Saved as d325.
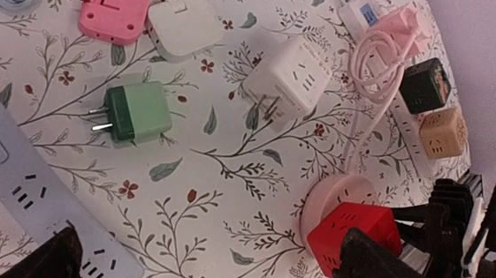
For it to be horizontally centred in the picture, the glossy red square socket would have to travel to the right.
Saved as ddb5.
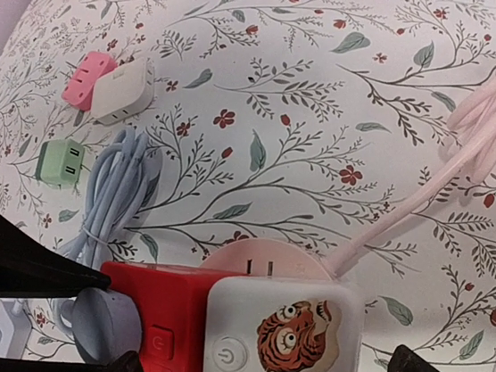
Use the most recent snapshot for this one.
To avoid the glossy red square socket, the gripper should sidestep right.
